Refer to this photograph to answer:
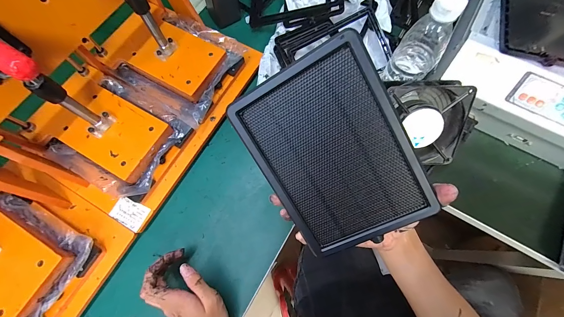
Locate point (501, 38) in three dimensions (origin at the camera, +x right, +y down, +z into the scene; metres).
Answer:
(0.301, -0.164, 0.338)

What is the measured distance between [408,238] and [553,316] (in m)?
0.67

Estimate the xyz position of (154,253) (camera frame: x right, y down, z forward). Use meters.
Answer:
(-0.198, 0.147, 0.384)

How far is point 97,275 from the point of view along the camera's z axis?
0.36 m

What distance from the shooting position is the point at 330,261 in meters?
0.55

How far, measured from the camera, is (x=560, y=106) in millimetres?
330

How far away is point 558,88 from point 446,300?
0.31m

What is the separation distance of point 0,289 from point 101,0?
39.8 centimetres

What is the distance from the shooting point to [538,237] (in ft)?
1.23

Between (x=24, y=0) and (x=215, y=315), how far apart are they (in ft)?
1.34

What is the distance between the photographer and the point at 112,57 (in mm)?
421

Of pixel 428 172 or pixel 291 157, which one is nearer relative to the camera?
pixel 291 157

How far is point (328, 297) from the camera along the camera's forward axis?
42.9cm

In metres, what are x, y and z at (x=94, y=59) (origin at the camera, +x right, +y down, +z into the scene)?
(-0.302, -0.159, 0.396)

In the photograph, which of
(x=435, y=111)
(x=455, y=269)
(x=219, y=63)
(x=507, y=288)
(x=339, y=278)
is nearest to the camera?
(x=435, y=111)

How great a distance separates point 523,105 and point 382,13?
27.7 centimetres

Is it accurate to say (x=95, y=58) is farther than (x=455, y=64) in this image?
Yes

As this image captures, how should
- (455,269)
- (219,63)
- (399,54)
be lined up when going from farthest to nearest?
(455,269) > (219,63) > (399,54)

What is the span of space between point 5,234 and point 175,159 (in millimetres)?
235

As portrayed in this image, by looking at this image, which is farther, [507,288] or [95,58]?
[507,288]

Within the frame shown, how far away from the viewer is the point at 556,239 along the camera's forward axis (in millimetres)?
370

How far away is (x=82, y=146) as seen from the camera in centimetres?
36.5

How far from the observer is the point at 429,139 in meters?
0.36
